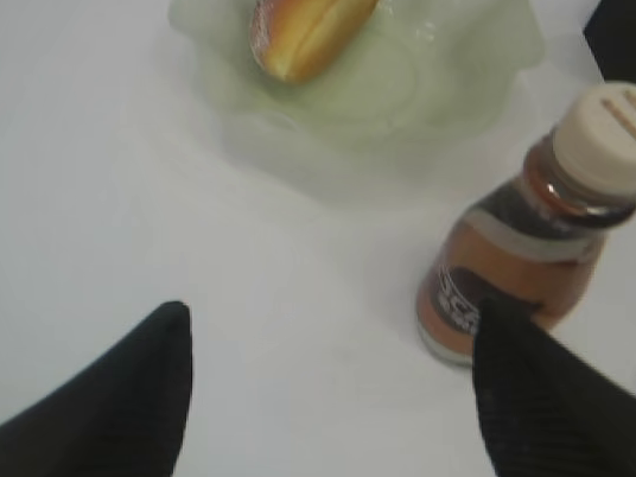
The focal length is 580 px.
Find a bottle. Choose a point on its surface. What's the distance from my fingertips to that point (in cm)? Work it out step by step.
Where the fingertips would meet: at (333, 342), depth ≈ 12.0 cm
Bottle: at (523, 248), depth ≈ 20.3 cm
Ahead = object depth - fingertip depth = 20.3 - 12.0 = 8.3 cm
Right of the fingertips ≈ 6.8 cm
Down from the fingertips ≈ -1.1 cm
Total distance = √(ahead² + right² + down²) = √(8.3² + 6.8² + (-1.1)²) = 10.8 cm
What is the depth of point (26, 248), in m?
0.311
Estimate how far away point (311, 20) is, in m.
0.340
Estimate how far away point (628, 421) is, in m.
0.075
